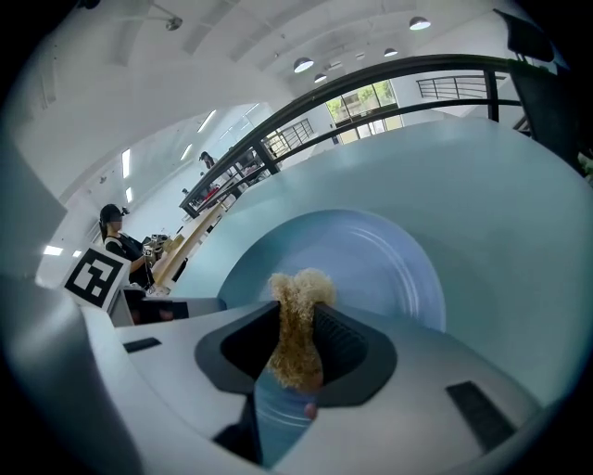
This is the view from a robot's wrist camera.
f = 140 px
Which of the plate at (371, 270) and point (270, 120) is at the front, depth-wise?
the plate at (371, 270)
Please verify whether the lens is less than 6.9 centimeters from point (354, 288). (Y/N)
N
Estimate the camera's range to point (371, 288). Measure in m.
0.113 meters
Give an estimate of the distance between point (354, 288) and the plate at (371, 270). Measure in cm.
2.4 centimeters
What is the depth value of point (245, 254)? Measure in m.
0.209 meters
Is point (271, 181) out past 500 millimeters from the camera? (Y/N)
Y
